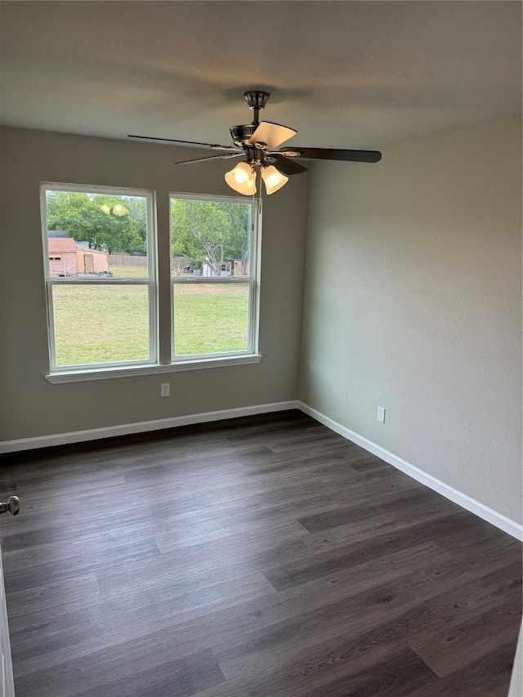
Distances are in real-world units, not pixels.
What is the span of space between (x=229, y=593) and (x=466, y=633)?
3.61 feet

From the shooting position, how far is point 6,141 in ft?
10.9

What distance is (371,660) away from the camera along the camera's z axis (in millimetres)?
1932

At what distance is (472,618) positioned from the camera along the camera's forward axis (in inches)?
85.0

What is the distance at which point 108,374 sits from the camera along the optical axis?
3.94 meters

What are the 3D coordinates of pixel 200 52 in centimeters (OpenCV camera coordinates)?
(-25, -120, 187)

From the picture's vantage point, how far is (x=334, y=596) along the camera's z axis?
2.28 m

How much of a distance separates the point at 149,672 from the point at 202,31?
247cm

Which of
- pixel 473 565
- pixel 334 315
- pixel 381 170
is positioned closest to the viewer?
pixel 473 565

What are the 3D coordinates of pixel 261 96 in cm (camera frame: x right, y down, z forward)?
(0, -128, 234)

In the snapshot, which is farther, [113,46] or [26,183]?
[26,183]

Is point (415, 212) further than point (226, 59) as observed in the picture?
Yes

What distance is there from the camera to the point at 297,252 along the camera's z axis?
457 cm

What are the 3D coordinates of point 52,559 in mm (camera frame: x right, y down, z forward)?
(-1123, 1134, 2488)

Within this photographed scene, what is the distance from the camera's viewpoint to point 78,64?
6.66 feet

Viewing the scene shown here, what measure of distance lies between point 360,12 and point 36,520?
9.99ft

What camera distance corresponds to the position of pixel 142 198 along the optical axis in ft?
12.8

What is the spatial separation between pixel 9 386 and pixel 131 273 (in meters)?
1.32

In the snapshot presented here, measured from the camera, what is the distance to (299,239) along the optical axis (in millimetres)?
4551

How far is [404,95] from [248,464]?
2688mm

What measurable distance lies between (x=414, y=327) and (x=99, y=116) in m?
2.56

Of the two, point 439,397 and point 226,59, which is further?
point 439,397

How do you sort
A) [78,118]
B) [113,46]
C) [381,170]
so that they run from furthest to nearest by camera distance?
[381,170] > [78,118] > [113,46]
